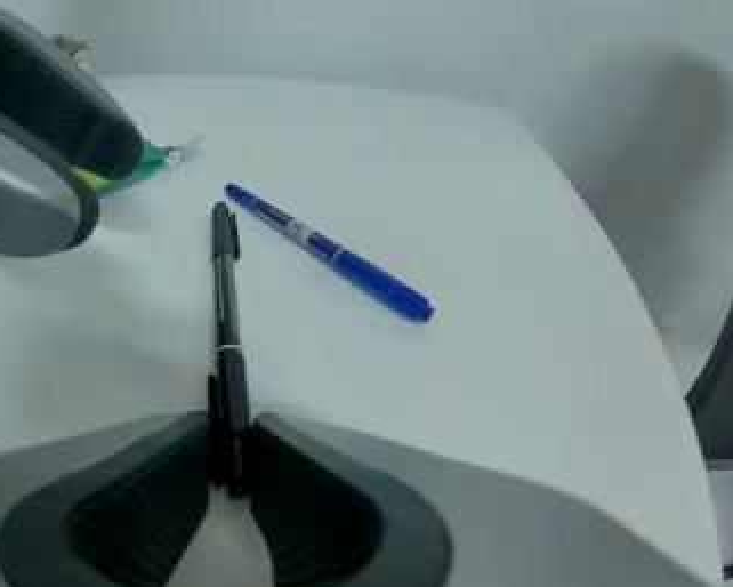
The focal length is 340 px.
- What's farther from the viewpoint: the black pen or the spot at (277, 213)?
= spot at (277, 213)
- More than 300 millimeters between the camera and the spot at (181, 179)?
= nope
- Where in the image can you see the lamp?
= not in view
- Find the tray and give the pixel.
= not visible
